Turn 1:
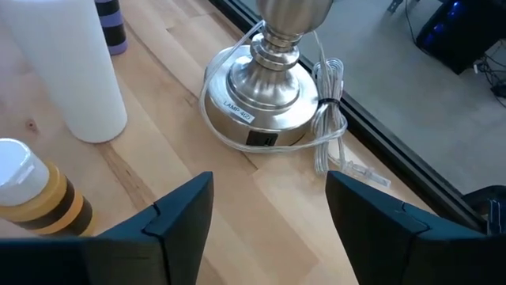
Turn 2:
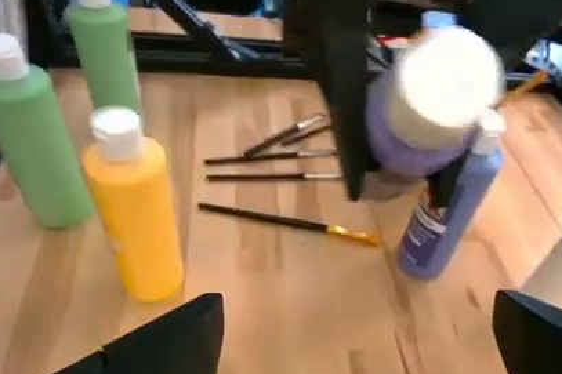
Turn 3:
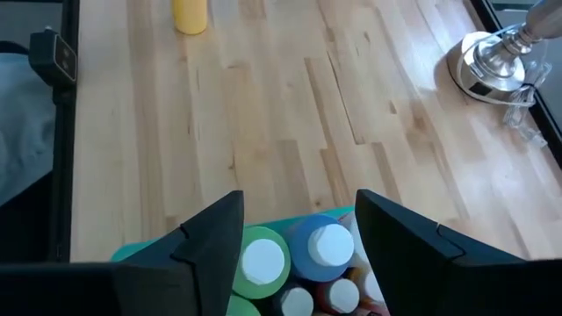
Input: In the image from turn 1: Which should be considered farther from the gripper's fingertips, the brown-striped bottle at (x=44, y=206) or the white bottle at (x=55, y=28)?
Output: white bottle
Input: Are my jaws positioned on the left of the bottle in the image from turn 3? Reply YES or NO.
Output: NO
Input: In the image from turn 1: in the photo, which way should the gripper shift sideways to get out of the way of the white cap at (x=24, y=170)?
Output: right
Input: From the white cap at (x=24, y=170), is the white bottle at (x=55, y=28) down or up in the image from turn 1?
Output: up
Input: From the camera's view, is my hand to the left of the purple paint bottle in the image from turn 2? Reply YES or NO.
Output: YES
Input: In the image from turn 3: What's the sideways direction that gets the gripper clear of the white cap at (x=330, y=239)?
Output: left
